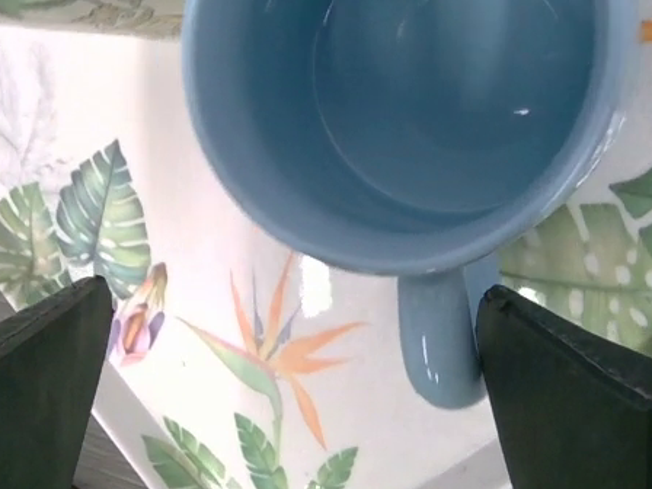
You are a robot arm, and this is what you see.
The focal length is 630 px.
<question>how far ahead along the gripper direction is the pearly blue cup
I need it in cm.</question>
<answer>I'd say 8.4 centimeters.</answer>
<question>Is the pearly blue cup left or right of the robot hand?</question>
<answer>Pretty sure it's right.</answer>
